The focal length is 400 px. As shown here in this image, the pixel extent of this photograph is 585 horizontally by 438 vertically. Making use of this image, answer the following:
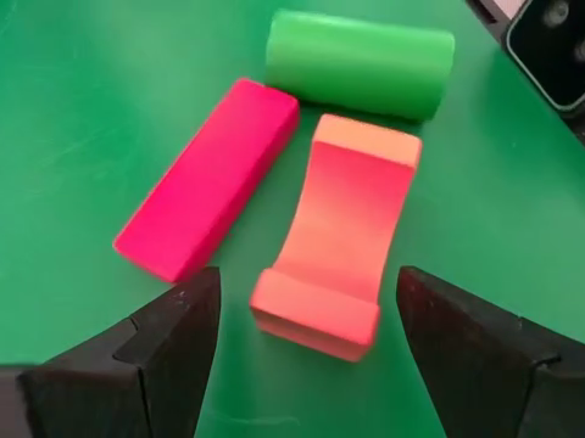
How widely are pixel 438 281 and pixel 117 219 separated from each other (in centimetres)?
10.3

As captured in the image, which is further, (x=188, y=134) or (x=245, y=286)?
(x=188, y=134)

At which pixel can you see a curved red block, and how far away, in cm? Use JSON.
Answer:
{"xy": [335, 231], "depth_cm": 11.0}

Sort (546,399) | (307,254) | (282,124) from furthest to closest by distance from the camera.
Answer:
(282,124), (307,254), (546,399)

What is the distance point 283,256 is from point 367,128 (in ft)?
0.138

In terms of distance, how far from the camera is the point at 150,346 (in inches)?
2.48

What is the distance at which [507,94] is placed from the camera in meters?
0.151

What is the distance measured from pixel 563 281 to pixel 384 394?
63mm

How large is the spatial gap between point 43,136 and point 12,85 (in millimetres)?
34

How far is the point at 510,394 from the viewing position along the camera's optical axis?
6.5 cm

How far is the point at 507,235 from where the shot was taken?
12.6 cm

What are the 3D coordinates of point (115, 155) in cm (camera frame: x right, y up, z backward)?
(-6.7, 2.4, -14.5)

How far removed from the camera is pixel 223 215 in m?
0.120

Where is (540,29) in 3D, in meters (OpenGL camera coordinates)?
(0.085, 0.065, -0.140)

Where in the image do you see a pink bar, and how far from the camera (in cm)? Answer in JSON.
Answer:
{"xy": [211, 173], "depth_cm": 12.4}

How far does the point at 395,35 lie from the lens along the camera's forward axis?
125mm

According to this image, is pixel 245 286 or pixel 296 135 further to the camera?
pixel 296 135

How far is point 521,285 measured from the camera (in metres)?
0.119

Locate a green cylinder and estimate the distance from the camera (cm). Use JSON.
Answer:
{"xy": [360, 61], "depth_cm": 12.7}

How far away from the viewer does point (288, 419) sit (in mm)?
106
